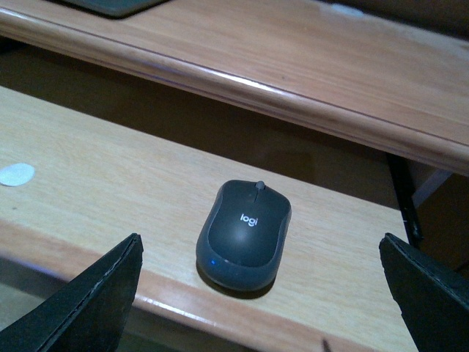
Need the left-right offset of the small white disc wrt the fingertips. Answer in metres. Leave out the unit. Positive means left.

+0.179

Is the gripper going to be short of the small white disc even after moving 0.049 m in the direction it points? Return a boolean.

true

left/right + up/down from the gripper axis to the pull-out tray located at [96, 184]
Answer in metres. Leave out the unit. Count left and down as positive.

[+0.119, +0.050]

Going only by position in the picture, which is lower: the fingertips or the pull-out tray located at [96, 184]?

the fingertips

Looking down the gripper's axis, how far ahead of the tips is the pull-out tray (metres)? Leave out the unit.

0.124

